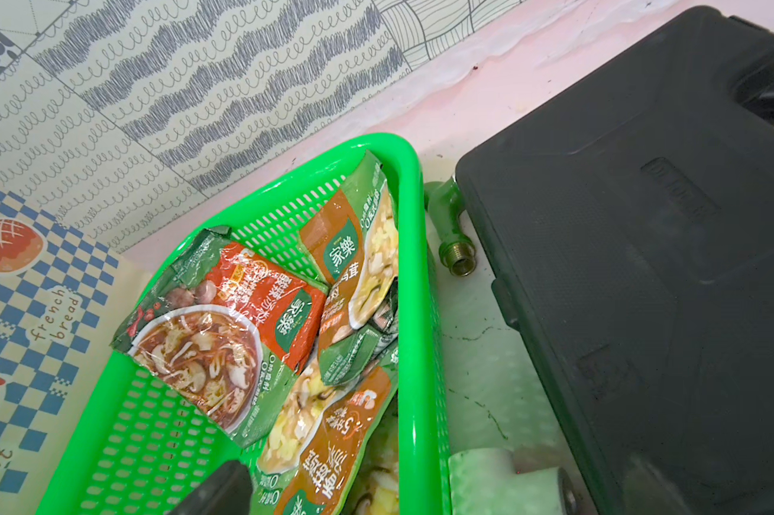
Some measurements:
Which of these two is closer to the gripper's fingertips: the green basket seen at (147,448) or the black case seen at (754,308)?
The black case
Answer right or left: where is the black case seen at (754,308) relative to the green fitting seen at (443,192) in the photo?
Right
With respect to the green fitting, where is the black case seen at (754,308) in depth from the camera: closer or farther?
Closer
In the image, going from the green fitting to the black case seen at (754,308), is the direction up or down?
Down
